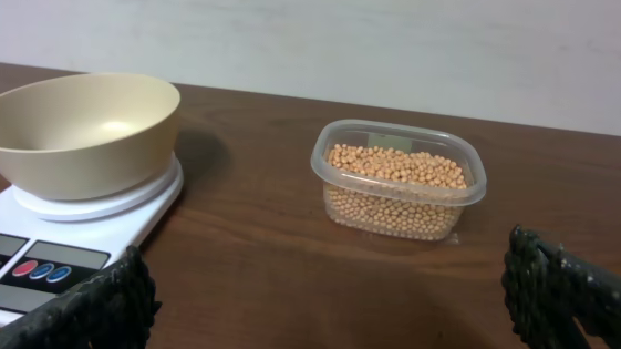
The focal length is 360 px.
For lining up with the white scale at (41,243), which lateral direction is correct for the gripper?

left

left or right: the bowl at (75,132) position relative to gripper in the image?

left

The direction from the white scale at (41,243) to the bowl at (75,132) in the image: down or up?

up

